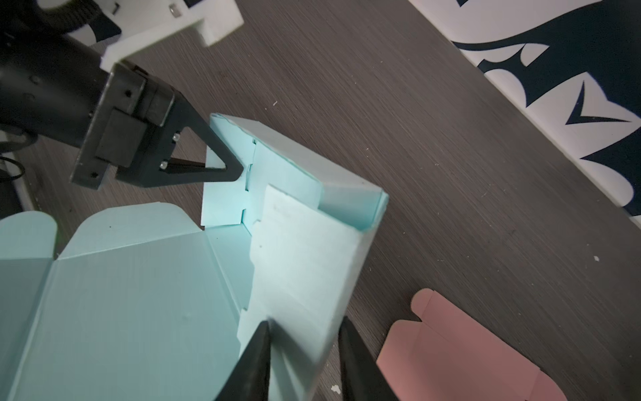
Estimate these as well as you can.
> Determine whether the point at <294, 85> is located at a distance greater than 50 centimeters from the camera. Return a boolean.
False
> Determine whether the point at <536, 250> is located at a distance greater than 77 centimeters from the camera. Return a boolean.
False
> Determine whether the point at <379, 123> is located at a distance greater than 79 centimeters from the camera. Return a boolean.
False
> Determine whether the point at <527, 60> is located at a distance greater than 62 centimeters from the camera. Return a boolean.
False
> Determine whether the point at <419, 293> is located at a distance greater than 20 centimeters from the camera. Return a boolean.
True
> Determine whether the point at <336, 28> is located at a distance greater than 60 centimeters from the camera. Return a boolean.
False
